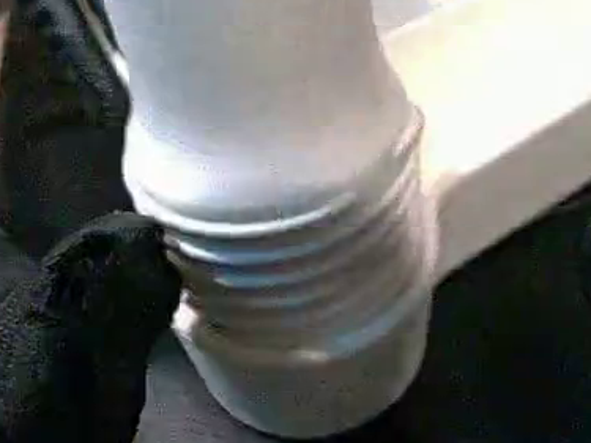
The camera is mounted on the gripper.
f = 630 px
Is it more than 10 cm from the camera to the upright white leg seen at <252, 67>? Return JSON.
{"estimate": false}
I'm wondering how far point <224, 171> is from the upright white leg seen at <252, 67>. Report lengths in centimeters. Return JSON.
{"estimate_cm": 1.6}
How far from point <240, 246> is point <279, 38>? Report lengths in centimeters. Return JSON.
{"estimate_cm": 3.1}
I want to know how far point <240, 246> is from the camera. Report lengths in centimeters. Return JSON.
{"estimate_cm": 9.2}
